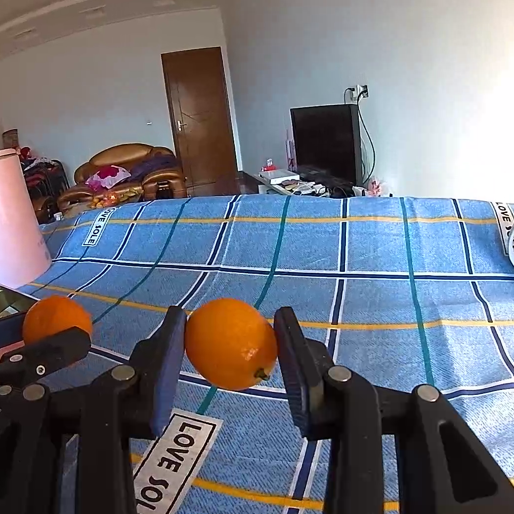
Prompt: Hey, which is nearer the camera, the orange @ <231, 343> or the cloth @ <412, 289>?
1: the cloth
2: the orange
Response: 2

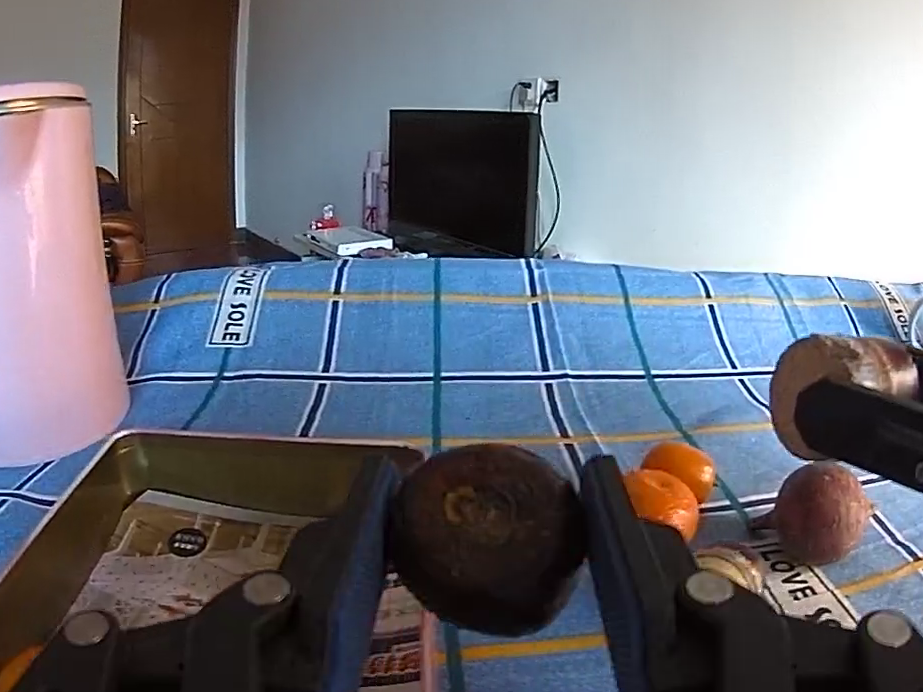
Prompt: Hey, which is nearer the camera, the blue checked cloth or the reddish-brown round fruit @ <824, 507>?
1: the blue checked cloth
2: the reddish-brown round fruit
Response: 2

